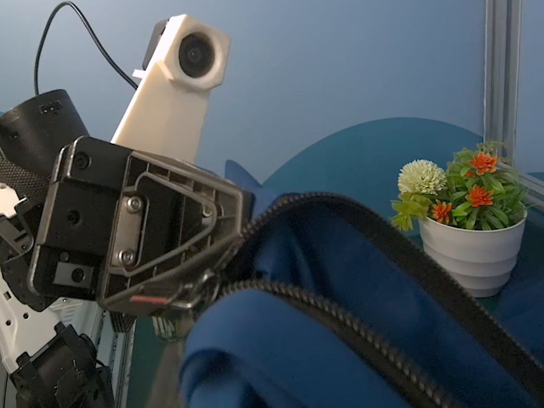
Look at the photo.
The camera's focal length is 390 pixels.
As for point column 164, row 160 and point column 454, row 197, the farther away is point column 454, row 197.
The estimated distance from point column 451, row 55 to point column 454, row 197 is 280 mm.
The range from the camera to point column 177, row 240 is 161 mm.
The scene depth at point column 451, row 55 is 758 mm.
Seen from the camera, of point column 451, row 0 and point column 87, row 1 the further one is point column 451, row 0.
From the lens, point column 39, row 260 is about 150 mm away.
